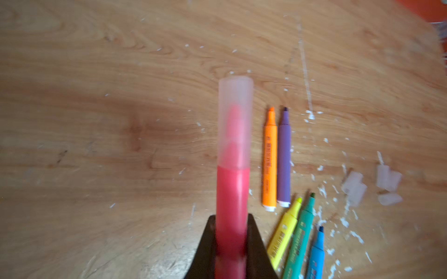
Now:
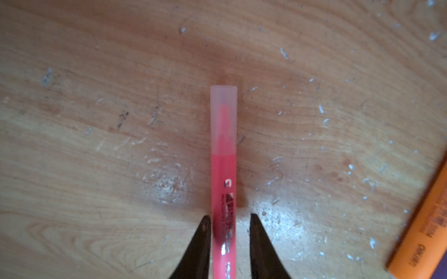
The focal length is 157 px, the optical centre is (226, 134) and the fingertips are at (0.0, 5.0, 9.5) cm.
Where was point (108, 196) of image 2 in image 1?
[47, 222]
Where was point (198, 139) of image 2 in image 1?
[125, 156]
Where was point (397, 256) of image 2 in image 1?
[263, 193]
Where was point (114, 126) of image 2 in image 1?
[54, 162]
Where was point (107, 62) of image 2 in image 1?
[47, 120]
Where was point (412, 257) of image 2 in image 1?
[266, 188]
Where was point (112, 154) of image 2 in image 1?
[52, 184]
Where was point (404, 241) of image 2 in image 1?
[263, 183]
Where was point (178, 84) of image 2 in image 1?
[106, 125]
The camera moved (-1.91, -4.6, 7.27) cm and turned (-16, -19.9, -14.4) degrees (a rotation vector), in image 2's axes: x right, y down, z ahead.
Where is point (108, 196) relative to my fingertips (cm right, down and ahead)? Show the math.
In image 1: (47, 222)
Lens distortion: small
Corrected for the turn = (47, 222) rotated by (16, 19.9, 14.4) degrees = (140, 131)
Parallax in y = 131 - 196 = -65 px
Pixels from centre = 131 - 134 = -3 px
Depth = (focal length * move down - pixels from centre * move ahead) / parallax = (157 * (-4.6) - (-3) * 7.27) / (-65) = (-722.2 - (-21.81)) / (-65) = -700.39 / (-65) = 10.8 cm
Right of the camera ≈ -8.1 cm
Down from the camera ≈ 4.0 cm
From the fingertips = (right, down, depth) - fingertips = (-8.1, 4.0, 10.8) - (0.0, 5.0, 9.5) = (-8.1, -1.0, 1.3) cm
Would closing now pinch that exact spot? no
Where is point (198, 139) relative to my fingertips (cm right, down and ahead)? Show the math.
In image 1: (125, 156)
Lens distortion: small
Corrected for the turn = (125, 156) rotated by (16, 19.9, 14.4) degrees = (192, 95)
Parallax in y = 95 - 139 = -44 px
Pixels from centre = 95 - 134 = -39 px
Depth = (focal length * move down - pixels from centre * move ahead) / parallax = (157 * (-4.6) - (-39) * 7.27) / (-44) = (-722.2 - (-283.53)) / (-44) = -438.67 / (-44) = 10.0 cm
Right of the camera = (x - centre x) * depth / focal length = (198 - 226) * 10.0 / 157 = -1.8 cm
Down from the camera = (y - centre y) * depth / focal length = (139 - 134) * 10.0 / 157 = 0.3 cm
From the fingertips = (right, down, depth) - fingertips = (-1.8, 0.3, 10.0) - (0.0, 5.0, 9.5) = (-1.8, -4.7, 0.5) cm
Would closing now pinch that exact spot? no
